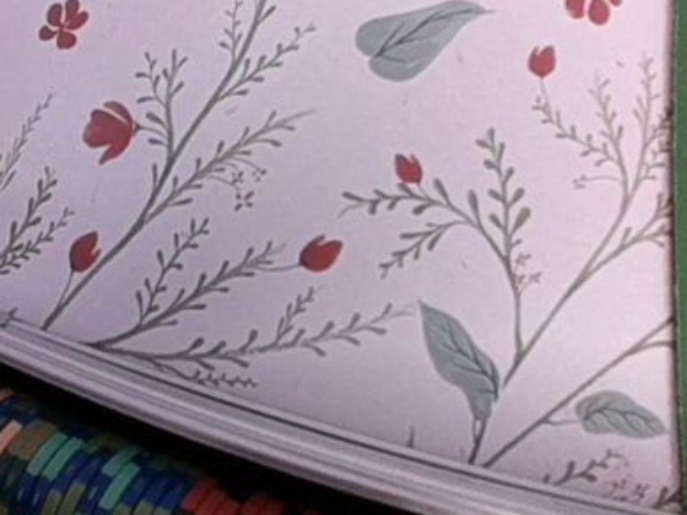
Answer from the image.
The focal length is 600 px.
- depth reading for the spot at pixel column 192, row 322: 0.139 m
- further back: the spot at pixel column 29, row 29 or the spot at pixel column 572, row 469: The spot at pixel column 29, row 29
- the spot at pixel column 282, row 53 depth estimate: 0.141 m
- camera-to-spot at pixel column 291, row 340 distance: 0.136 m
